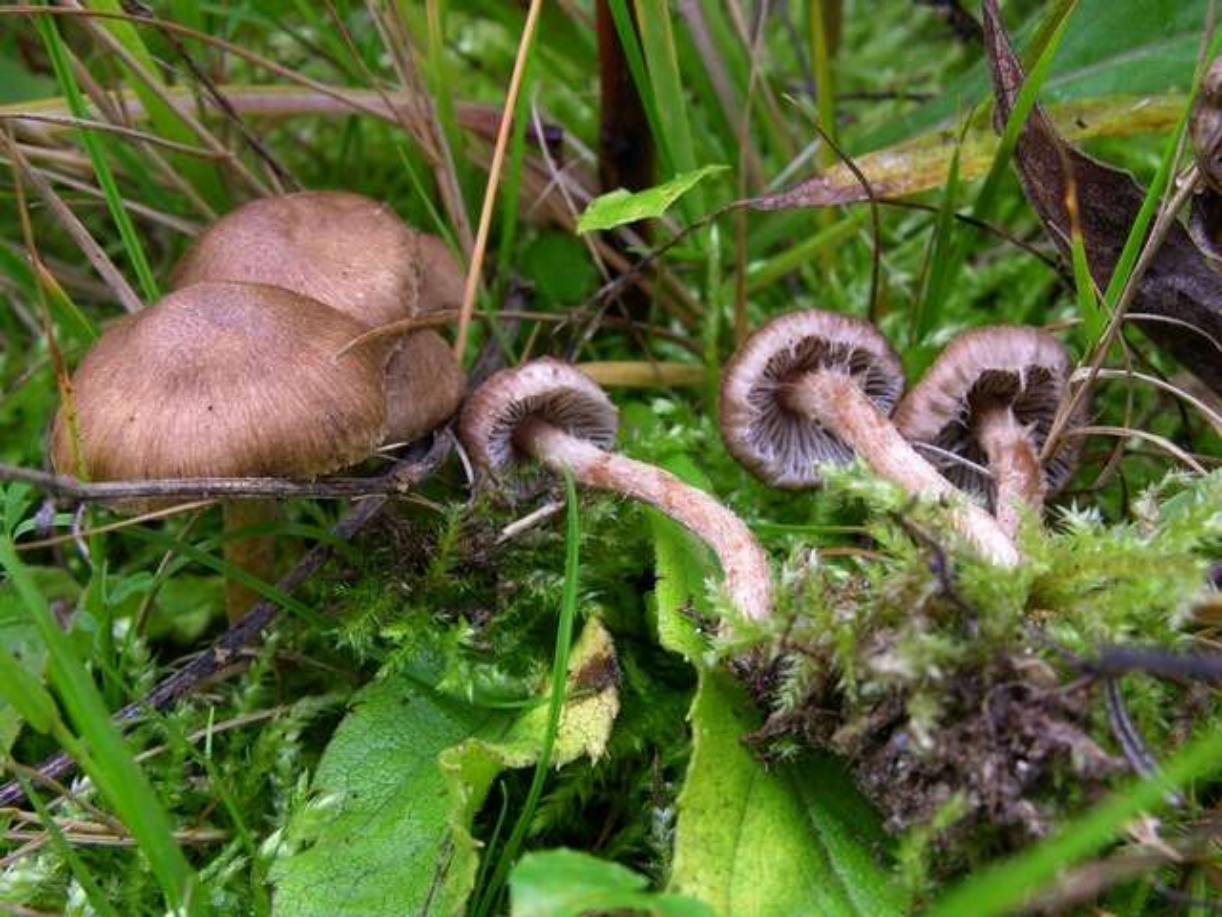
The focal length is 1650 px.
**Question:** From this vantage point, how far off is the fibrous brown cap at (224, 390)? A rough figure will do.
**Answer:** roughly 15 centimeters

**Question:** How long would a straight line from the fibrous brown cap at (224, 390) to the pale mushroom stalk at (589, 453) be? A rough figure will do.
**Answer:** roughly 4 centimeters

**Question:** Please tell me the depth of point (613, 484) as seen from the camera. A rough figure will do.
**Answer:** roughly 17 centimeters

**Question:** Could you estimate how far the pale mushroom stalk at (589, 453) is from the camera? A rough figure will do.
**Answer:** roughly 18 centimeters

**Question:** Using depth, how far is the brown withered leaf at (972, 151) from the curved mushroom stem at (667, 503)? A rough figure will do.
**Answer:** roughly 5 centimeters

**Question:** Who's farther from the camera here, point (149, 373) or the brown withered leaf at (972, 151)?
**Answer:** the brown withered leaf at (972, 151)

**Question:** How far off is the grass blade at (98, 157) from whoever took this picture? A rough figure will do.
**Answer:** roughly 17 centimeters

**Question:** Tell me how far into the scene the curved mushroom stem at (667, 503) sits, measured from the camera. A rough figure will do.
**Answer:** roughly 17 centimeters

